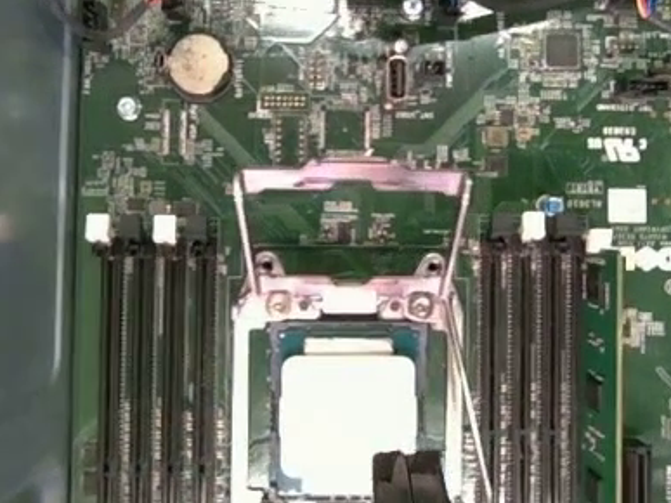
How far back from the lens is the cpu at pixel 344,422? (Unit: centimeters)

22.5 cm

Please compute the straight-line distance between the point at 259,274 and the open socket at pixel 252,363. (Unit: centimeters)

2.9 cm

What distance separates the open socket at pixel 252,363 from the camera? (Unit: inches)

9.1 in

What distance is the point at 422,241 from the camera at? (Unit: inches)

9.1 in

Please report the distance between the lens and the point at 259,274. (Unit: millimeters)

228 mm

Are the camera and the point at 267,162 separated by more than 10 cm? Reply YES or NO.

YES

